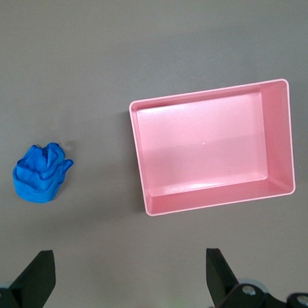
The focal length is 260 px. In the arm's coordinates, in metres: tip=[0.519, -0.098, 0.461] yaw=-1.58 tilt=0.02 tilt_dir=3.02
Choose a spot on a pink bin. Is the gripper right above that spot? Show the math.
Pink bin: at (213, 202)
Where the gripper would land: (141, 163)
Offset right in the picture ≈ 0.156 m
Offset up in the picture ≈ -0.088 m
Picture right, in the arm's axes = (cos(yaw), sin(yaw)) = (cos(-1.58), sin(-1.58)) = (-0.009, -1.000)
Picture up, in the arm's axes = (-sin(yaw), cos(yaw)) = (1.000, -0.009)
Move = offset right × picture right + offset up × picture up = 0.156 × (-0.009, -1.000) + (-0.088) × (1.000, -0.009) = (-0.089, -0.155) m
Goal = tip + move = (0.519, -0.098) + (-0.089, -0.155) = (0.430, -0.253) m
Length of the move = √((-0.089)² + (-0.155)²) = 0.179 m
Lined up (within 0.02 m)? 0.179 ≥ 0.02, so no
